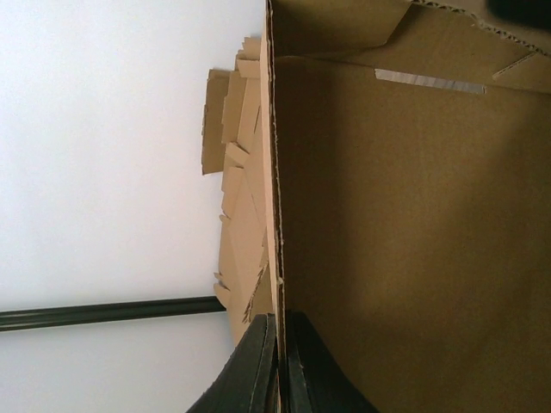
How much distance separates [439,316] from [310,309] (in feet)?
0.149

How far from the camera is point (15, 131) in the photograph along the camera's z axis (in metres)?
0.519

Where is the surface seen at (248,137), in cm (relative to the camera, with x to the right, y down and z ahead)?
(-5.0, -11.9, 55.4)

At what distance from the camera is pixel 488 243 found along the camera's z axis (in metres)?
0.120

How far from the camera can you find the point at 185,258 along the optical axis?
76.1cm

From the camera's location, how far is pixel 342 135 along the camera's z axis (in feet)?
0.362

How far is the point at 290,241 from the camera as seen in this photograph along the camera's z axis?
10.3cm

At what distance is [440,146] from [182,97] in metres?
0.529

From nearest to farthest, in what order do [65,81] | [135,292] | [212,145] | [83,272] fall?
[65,81] < [212,145] < [83,272] < [135,292]

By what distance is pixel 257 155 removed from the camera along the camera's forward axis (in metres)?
0.521

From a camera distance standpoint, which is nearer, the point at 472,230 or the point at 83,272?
the point at 472,230

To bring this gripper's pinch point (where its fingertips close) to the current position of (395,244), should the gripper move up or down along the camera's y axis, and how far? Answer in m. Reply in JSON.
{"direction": "up", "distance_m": 0.023}

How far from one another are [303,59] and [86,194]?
619 millimetres

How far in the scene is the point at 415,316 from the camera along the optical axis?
0.109 meters

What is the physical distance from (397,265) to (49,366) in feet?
2.569

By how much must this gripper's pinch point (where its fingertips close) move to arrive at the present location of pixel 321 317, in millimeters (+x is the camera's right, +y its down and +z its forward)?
(12, -2, 6)

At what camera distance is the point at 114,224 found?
0.661 meters

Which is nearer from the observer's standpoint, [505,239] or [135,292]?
[505,239]

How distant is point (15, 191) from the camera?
0.569 meters

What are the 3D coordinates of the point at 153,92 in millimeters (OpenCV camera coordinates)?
(-206, -192, 551)

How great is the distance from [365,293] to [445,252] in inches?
1.32

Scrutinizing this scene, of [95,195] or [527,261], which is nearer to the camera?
[527,261]

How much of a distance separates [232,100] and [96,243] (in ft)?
1.327

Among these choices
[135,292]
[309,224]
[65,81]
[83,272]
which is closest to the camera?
[309,224]

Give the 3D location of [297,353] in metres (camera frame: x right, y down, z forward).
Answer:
(0.004, 0.029, 0.067)

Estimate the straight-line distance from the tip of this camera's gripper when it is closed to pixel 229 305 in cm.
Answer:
73.1

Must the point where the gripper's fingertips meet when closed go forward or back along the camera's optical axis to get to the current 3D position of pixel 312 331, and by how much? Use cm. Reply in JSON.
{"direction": "back", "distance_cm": 1.8}
